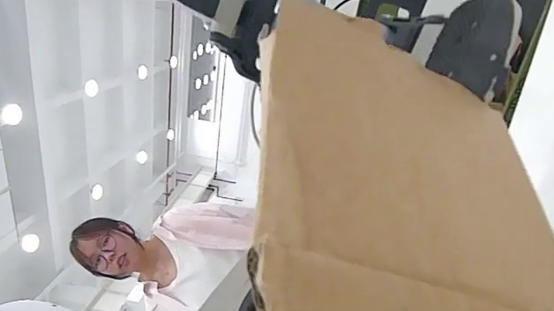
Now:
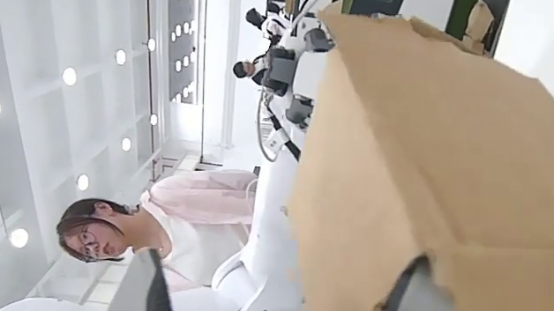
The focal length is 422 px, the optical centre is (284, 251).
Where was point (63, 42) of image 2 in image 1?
[88, 55]
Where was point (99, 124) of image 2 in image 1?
[117, 136]
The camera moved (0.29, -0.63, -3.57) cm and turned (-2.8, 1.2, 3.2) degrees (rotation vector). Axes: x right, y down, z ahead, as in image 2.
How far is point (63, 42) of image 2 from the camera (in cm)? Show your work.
Same point in image 1: (88, 55)
Lens distortion: too large to triangulate
Depth: about 495.7 cm
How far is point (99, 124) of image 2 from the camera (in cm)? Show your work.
Same point in image 1: (117, 136)
Lens distortion: small
With the camera's turn undone = (117, 136) rotated by (2.8, -1.2, -3.2) degrees = (97, 122)
Parallax in x = 97 - 99 = -2 px, too small to triangulate
Depth: about 585.7 cm
